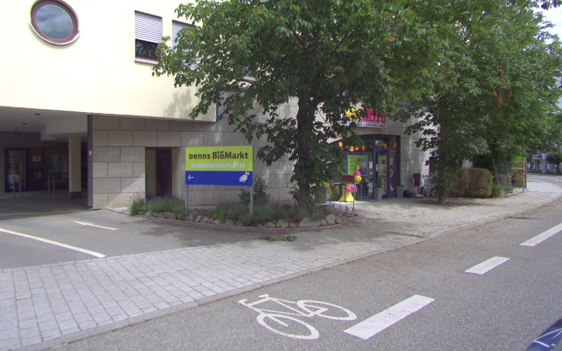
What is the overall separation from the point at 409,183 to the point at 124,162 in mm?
13223

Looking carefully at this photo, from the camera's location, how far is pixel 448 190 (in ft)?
60.5

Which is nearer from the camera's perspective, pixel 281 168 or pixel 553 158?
pixel 281 168

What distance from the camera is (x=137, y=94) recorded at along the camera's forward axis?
10.9 m

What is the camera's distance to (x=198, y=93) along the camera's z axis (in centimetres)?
1020

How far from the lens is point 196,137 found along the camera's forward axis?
41.4 ft

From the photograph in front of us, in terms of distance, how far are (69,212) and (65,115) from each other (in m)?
3.16

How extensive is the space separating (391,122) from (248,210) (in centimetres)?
1033

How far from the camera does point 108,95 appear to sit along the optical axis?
10322 mm

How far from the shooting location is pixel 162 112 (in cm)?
1147

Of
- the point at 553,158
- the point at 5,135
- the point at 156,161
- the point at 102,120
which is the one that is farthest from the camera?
the point at 553,158

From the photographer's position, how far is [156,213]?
1016 centimetres

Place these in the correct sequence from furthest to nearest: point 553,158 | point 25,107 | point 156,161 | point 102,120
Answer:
point 553,158 → point 156,161 → point 102,120 → point 25,107

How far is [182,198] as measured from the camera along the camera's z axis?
10249mm

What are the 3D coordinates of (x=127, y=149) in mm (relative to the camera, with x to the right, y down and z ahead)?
(-5155, -836, 11805)

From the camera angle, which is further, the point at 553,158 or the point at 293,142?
the point at 553,158

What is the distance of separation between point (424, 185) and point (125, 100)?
588 inches

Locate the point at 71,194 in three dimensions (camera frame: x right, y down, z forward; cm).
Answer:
(-894, 78, 1492)

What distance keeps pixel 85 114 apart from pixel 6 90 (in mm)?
3014

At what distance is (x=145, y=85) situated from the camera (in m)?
11.0

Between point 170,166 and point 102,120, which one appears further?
point 170,166

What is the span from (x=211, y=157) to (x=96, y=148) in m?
4.58

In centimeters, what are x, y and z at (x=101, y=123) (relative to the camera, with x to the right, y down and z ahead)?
(-591, -166, 1152)
